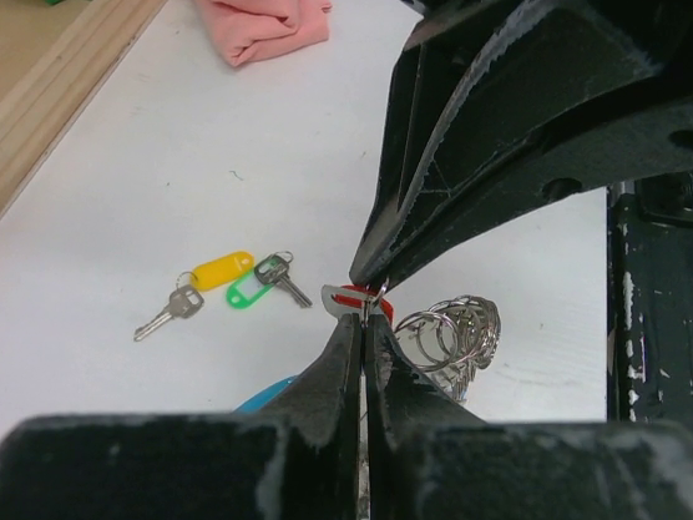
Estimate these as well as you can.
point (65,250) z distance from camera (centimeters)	39.0
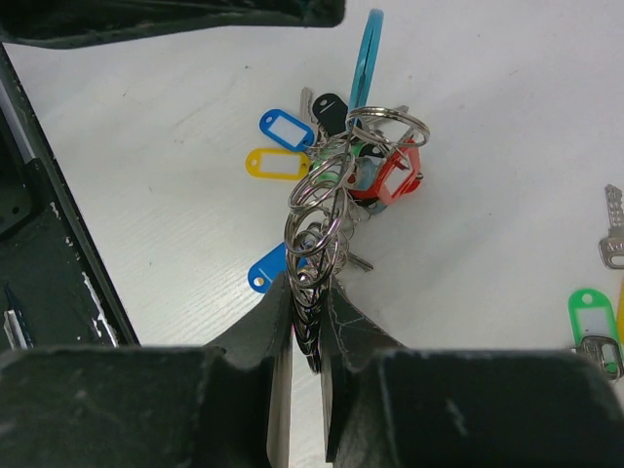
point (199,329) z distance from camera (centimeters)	26.1
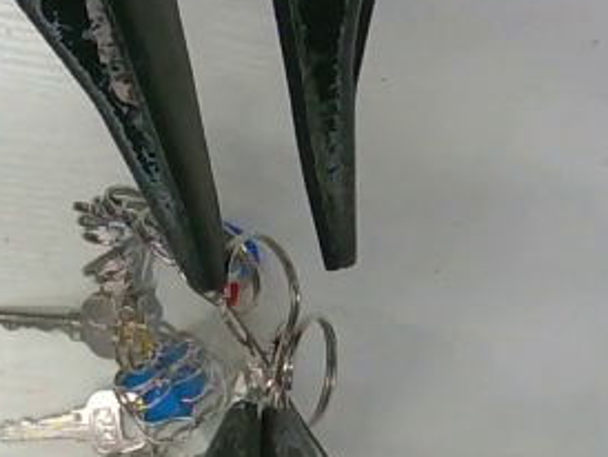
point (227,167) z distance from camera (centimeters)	30.6
